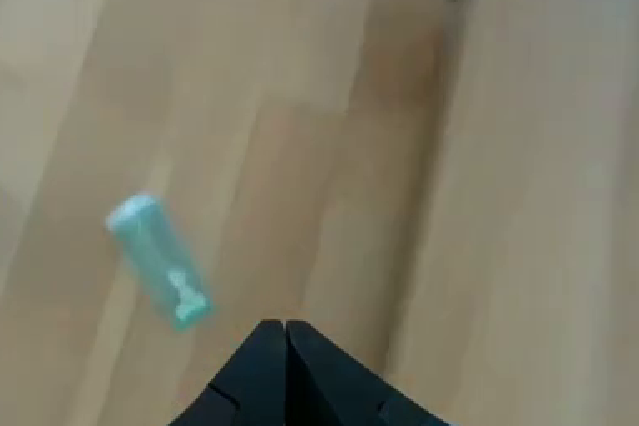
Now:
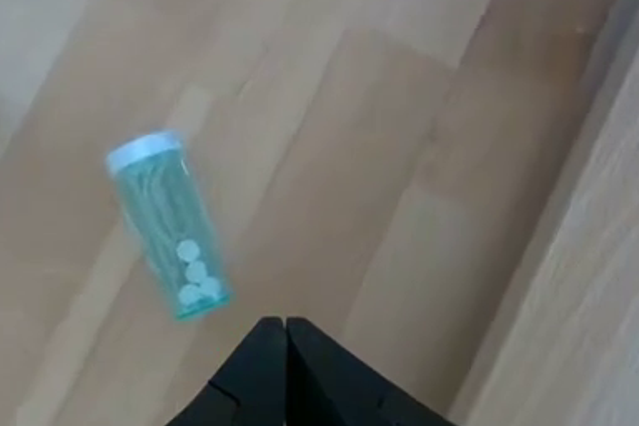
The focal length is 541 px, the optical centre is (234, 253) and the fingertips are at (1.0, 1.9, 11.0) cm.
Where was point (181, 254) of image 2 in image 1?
[172, 280]
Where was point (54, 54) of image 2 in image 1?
[48, 151]
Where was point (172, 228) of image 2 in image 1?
[163, 262]
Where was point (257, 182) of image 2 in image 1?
[217, 218]
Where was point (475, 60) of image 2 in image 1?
[357, 105]
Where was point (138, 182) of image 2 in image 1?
[133, 232]
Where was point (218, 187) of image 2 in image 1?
[190, 226]
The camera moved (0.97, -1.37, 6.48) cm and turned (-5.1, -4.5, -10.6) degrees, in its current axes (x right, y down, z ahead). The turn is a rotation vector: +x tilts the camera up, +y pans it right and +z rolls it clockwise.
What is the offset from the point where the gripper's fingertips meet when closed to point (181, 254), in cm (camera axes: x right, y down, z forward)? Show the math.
In image 1: (172, 280)
Lens distortion: small
Without the rotation = (172, 280) rotated by (5.1, 4.5, 10.6) degrees = (215, 224)
Parallax in x = 215 - 181 = 34 px
Pixels from centre = 215 - 234 = -19 px
Depth = (focal length * move right - pixels from centre * move ahead) / parallax = (541 * 0.97 - (-19) * 6.48) / 34 = (524.77 - (-123.12)) / 34 = 647.89 / 34 = 19.1 cm
Right of the camera = (x - centre x) * depth / focal length = (181 - 234) * 19.1 / 541 = -1.9 cm
Down from the camera = (y - centre y) * depth / focal length = (254 - 253) * 19.1 / 541 = 0.0 cm
From the fingertips = (right, down, depth) - fingertips = (-1.9, 0.0, 19.1) - (1.0, 1.9, 11.0) = (-2.9, -1.9, 8.1) cm
Between the fingers? no
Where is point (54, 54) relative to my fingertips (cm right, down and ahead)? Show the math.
In image 1: (48, 151)
Lens distortion: small
Without the rotation = (48, 151) rotated by (5.1, 4.5, 10.6) degrees = (117, 74)
Parallax in x = 117 - 54 = 63 px
Pixels from centre = 117 - 234 = -117 px
Depth = (focal length * move right - pixels from centre * move ahead) / parallax = (541 * 0.97 - (-117) * 6.48) / 63 = (524.77 - (-758.16)) / 63 = 1282.93 / 63 = 20.4 cm
Right of the camera = (x - centre x) * depth / focal length = (54 - 234) * 20.4 / 541 = -6.8 cm
Down from the camera = (y - centre y) * depth / focal length = (54 - 253) * 20.4 / 541 = -7.5 cm
From the fingertips = (right, down, depth) - fingertips = (-6.8, -7.5, 20.4) - (1.0, 1.9, 11.0) = (-7.8, -9.4, 9.4) cm
Between the fingers? no
